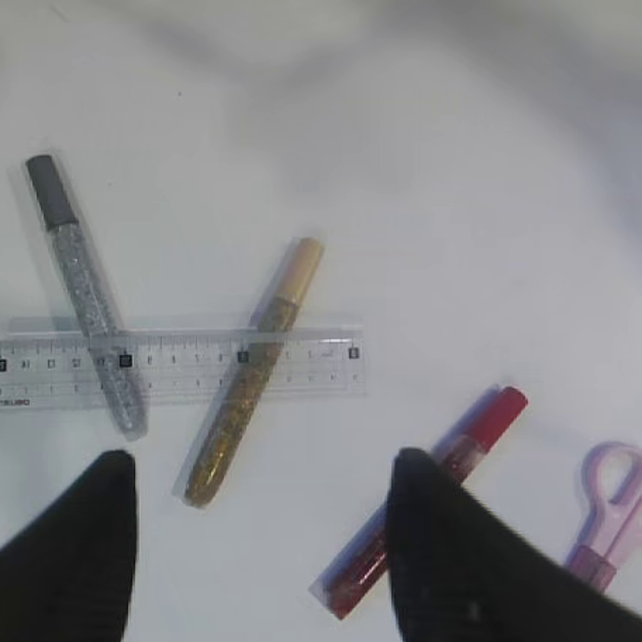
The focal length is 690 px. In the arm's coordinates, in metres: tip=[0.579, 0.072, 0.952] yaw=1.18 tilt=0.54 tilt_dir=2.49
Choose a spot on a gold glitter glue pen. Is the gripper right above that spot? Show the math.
Gold glitter glue pen: at (254, 372)
Going straight down, the gripper lands at: (193, 451)
Error right in the image ≈ 0.025 m
Error up in the image ≈ 0.034 m
Image right, in the arm's axes = (cos(yaw), sin(yaw)) = (cos(1.18), sin(1.18)) = (0.381, 0.925)
Image up, in the arm's axes = (-sin(yaw), cos(yaw)) = (-0.925, 0.381)
Move = error right · image right + error up · image up = 0.025 · (0.381, 0.925) + 0.034 · (-0.925, 0.381) = (-0.022, 0.036) m
Goal = tip + move = (0.579, 0.072) + (-0.022, 0.036) = (0.557, 0.108) m
Distance to move = √((-0.022)² + 0.036²) = 0.042 m
Lined up (within 0.02 m)? 0.042 ≥ 0.02, so no
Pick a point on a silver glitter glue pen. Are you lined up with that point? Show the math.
Silver glitter glue pen: at (85, 314)
Going straight down, the gripper lands at: (193, 451)
Error right in the image ≈ -0.049 m
Error up in the image ≈ 0.058 m
Image right, in the arm's axes = (cos(yaw), sin(yaw)) = (cos(1.18), sin(1.18)) = (0.381, 0.925)
Image up, in the arm's axes = (-sin(yaw), cos(yaw)) = (-0.925, 0.381)
Move = error right · image right + error up · image up = -0.049 · (0.381, 0.925) + 0.058 · (-0.925, 0.381) = (-0.072, -0.023) m
Goal = tip + move = (0.579, 0.072) + (-0.072, -0.023) = (0.507, 0.049) m
Distance to move = √((-0.072)² + (-0.023)²) = 0.076 m
Lined up (within 0.02 m)? 0.076 ≥ 0.02, so no
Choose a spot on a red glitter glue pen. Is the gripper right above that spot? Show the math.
Red glitter glue pen: at (366, 568)
Going straight down, the gripper lands at: (193, 451)
Error right in the image ≈ 0.075 m
Error up in the image ≈ -0.048 m
Image right, in the arm's axes = (cos(yaw), sin(yaw)) = (cos(1.18), sin(1.18)) = (0.381, 0.925)
Image up, in the arm's axes = (-sin(yaw), cos(yaw)) = (-0.925, 0.381)
Move = error right · image right + error up · image up = 0.075 · (0.381, 0.925) + (-0.048) · (-0.925, 0.381) = (0.073, 0.051) m
Goal = tip + move = (0.579, 0.072) + (0.073, 0.051) = (0.652, 0.123) m
Distance to move = √(0.073² + 0.051²) = 0.089 m
Lined up (within 0.02 m)? 0.089 ≥ 0.02, so no
